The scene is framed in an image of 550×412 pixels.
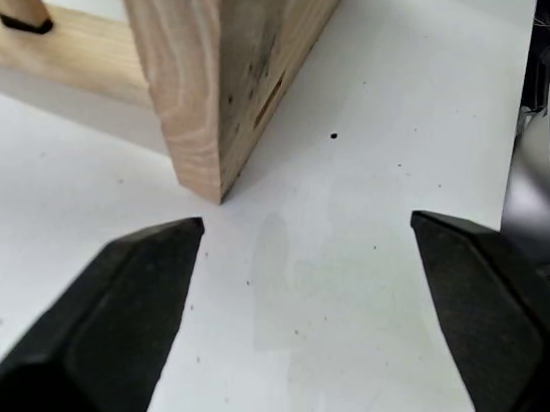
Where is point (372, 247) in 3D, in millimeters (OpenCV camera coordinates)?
(55, 23, 170)

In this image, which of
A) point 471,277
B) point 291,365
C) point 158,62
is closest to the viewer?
point 471,277

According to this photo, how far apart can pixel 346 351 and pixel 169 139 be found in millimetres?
131

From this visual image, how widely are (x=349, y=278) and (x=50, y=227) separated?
0.510 ft

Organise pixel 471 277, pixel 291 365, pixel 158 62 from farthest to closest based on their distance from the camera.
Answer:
pixel 291 365 > pixel 158 62 > pixel 471 277

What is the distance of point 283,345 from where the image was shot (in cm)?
14.7

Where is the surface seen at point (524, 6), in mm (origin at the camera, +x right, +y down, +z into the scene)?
(221, -178, 262)

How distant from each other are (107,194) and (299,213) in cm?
10.5

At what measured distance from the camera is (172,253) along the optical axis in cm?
8.1

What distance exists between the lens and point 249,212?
0.172 metres

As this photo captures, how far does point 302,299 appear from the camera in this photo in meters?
0.156

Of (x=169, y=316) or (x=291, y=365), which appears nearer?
(x=169, y=316)

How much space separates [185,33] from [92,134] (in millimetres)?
125

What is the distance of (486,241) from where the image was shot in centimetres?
6.6

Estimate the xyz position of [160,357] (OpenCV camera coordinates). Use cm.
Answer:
(-2.8, 3.7, 7.4)

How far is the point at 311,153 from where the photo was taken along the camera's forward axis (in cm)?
19.0

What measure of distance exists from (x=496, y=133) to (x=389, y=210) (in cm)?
10.6

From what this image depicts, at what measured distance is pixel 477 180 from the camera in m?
0.194

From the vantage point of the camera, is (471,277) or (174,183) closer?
(471,277)

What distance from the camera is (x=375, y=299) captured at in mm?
158

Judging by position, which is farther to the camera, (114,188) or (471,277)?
(114,188)

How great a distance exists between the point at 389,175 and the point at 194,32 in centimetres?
14.4

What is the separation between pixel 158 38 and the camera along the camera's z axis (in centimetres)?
9.0
